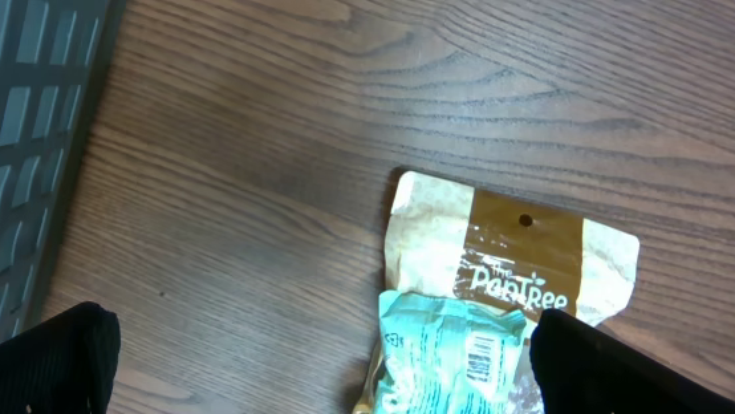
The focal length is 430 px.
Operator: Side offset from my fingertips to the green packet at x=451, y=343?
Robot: Should be 2.9 in to the right.
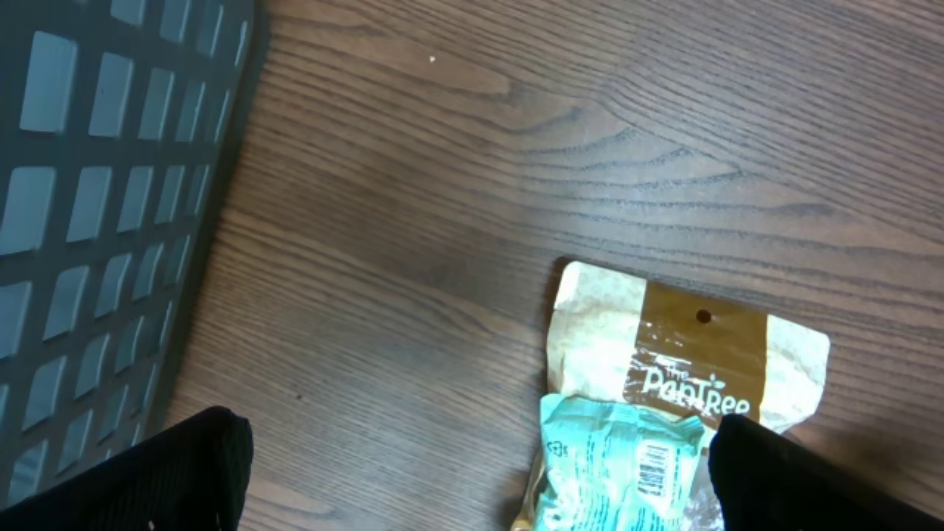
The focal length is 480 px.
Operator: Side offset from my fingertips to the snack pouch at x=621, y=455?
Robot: Should be 2.9 in to the right.
